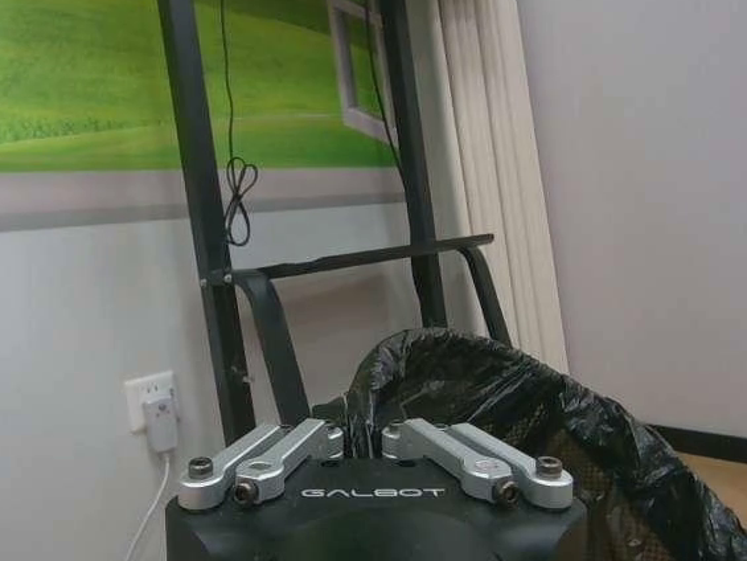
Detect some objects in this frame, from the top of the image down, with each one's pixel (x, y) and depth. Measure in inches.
white wall outlet: [139, 390], 33.5 in
white power adapter: [160, 416], 33.2 in

